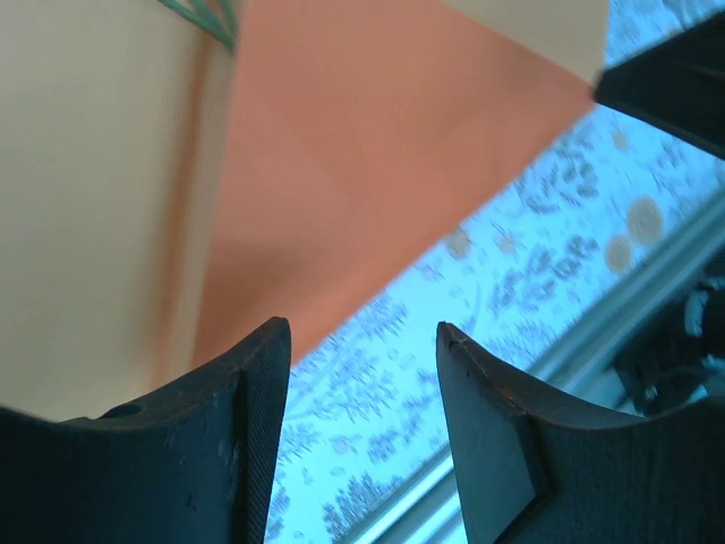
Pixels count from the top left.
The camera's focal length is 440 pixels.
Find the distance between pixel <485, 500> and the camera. roughly 9.0 centimetres
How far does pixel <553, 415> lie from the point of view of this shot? roughly 7.0 centimetres
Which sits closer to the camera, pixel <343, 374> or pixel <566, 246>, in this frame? pixel <343, 374>
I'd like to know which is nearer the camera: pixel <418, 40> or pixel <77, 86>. pixel <77, 86>
